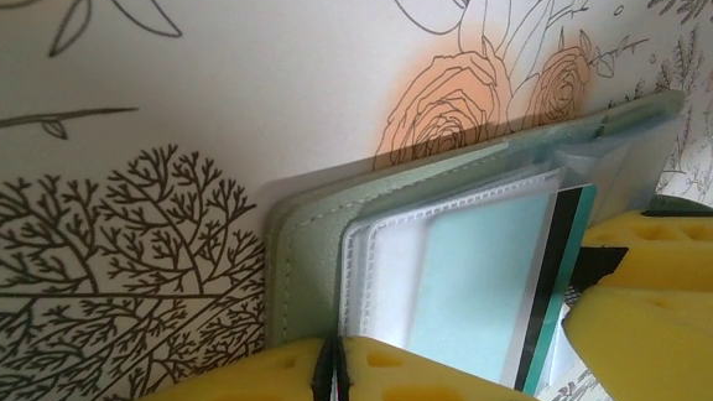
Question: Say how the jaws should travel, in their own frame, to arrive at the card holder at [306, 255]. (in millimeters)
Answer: To get to the card holder at [306, 255]: 4 mm left, 26 mm up and 3 mm back.

